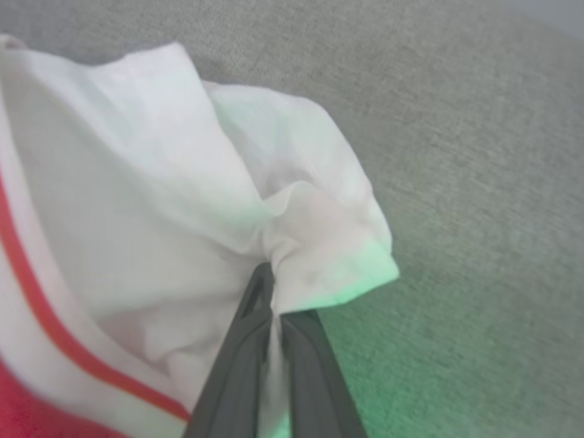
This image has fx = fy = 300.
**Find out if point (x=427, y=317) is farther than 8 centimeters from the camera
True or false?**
True.

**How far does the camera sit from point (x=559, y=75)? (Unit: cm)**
16.1

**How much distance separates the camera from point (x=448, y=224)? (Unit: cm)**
13.7

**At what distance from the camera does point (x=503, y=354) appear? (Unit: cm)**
12.9

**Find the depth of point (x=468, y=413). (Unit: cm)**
12.3

